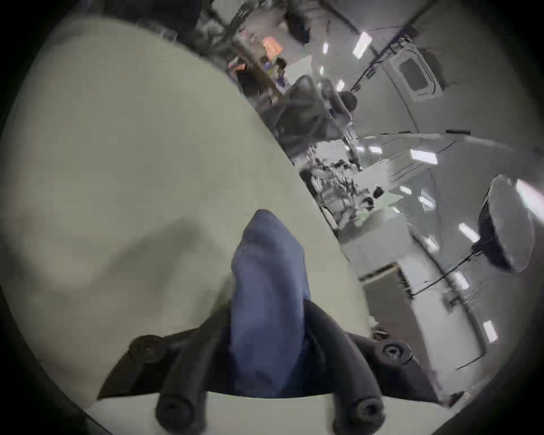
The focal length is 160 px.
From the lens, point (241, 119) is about 506 millimeters away.
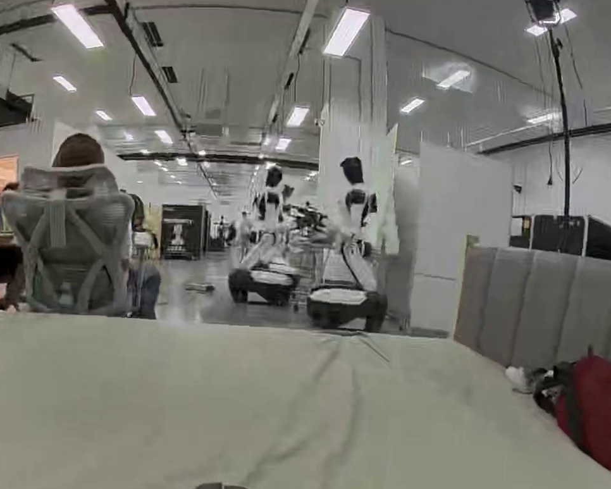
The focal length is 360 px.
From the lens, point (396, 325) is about 3502 millimeters away.
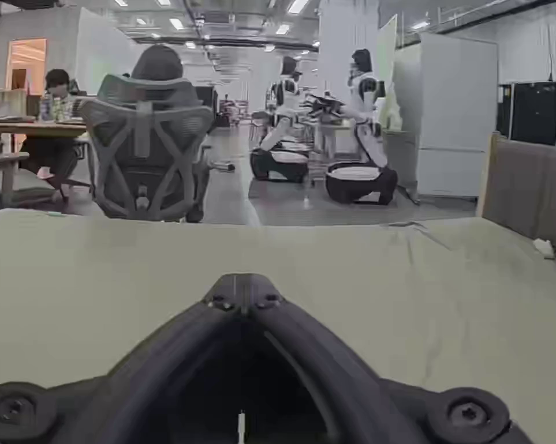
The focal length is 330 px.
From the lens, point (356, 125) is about 3095 millimeters away.
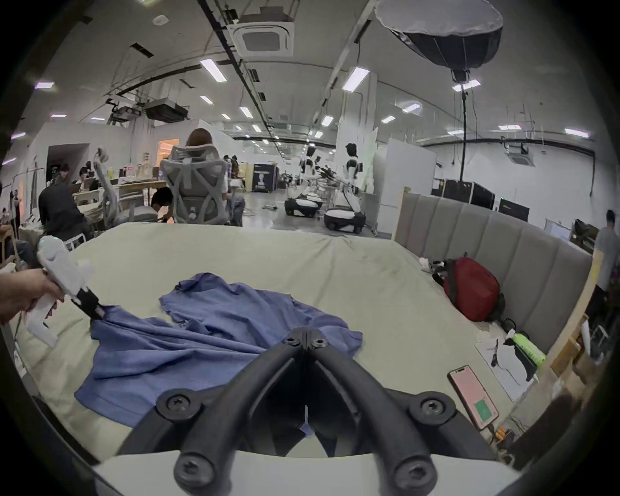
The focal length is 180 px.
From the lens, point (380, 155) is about 3013 millimeters away.
